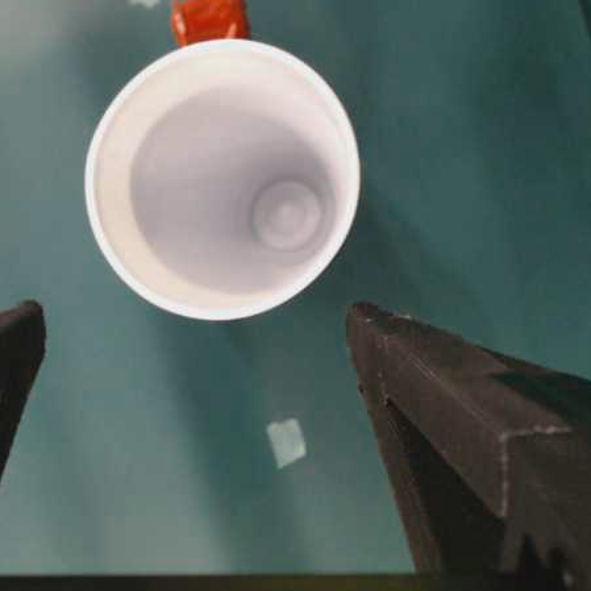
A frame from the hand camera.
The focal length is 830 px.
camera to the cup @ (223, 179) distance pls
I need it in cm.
28.7 cm
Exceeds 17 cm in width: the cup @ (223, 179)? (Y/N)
N
